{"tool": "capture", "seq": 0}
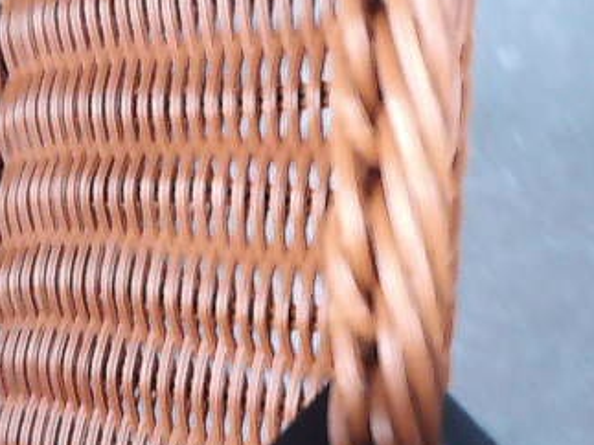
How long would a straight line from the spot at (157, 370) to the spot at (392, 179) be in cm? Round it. 12 centimeters
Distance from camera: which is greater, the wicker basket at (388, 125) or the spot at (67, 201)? The spot at (67, 201)
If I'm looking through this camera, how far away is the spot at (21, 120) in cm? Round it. 23 centimeters
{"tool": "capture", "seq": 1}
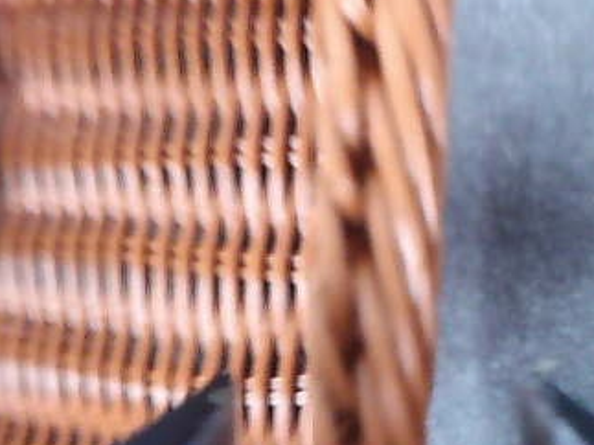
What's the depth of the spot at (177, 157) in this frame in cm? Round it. 16 centimeters
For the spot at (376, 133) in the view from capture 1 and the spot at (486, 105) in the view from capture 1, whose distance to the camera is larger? The spot at (486, 105) in the view from capture 1
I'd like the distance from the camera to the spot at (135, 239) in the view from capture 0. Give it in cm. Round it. 20 centimeters
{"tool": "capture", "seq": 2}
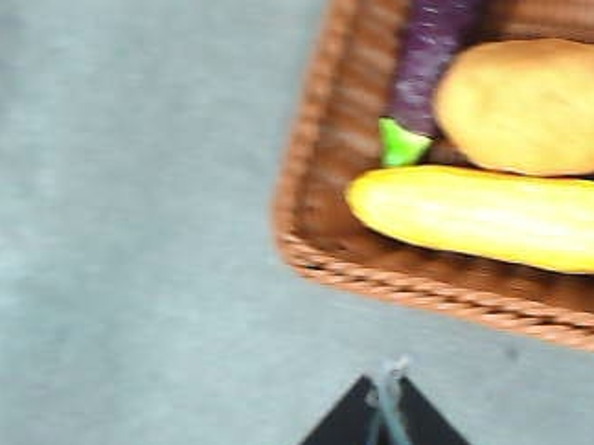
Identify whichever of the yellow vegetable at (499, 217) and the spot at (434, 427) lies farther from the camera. The yellow vegetable at (499, 217)
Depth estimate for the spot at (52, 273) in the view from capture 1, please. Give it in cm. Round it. 17 centimeters
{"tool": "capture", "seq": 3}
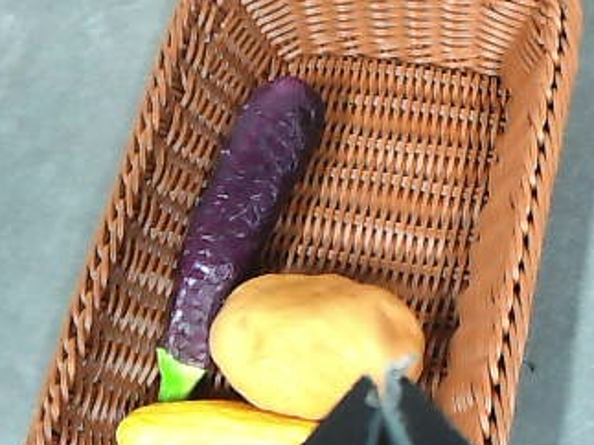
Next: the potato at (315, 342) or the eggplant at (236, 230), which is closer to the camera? The potato
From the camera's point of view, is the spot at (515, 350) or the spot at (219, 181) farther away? The spot at (219, 181)
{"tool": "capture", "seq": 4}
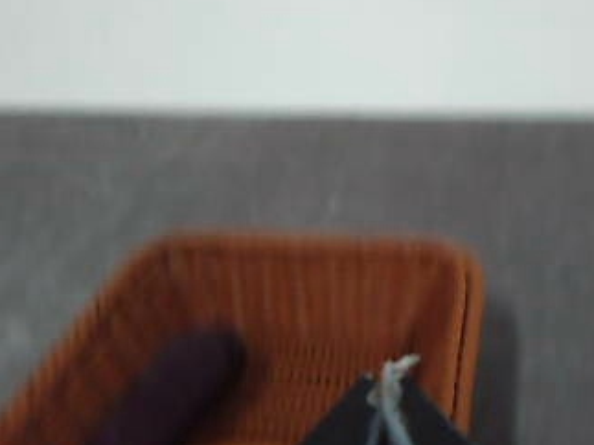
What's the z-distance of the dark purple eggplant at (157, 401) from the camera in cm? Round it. 38 centimeters
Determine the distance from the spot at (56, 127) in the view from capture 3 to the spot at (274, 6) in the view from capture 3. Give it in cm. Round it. 14 centimeters
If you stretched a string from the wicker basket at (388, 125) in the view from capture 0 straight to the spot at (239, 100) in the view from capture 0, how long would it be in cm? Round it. 10 centimeters
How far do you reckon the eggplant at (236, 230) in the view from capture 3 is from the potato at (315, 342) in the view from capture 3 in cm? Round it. 8 centimeters
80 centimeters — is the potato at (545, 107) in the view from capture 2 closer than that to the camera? Yes
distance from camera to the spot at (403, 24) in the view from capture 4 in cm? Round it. 74 centimeters
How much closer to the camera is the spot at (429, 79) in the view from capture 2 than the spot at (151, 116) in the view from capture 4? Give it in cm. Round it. 44 centimeters
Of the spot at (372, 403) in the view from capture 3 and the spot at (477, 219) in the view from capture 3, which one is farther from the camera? The spot at (477, 219) in the view from capture 3
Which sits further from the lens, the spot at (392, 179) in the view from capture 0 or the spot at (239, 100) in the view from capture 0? The spot at (239, 100) in the view from capture 0
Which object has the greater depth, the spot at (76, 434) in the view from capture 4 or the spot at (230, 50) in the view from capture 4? The spot at (230, 50) in the view from capture 4
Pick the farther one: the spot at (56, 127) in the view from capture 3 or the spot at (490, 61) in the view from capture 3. The spot at (56, 127) in the view from capture 3
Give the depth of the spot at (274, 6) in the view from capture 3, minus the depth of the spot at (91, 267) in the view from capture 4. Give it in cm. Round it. -15 centimeters
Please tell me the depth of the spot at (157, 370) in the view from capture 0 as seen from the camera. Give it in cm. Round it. 20 centimeters
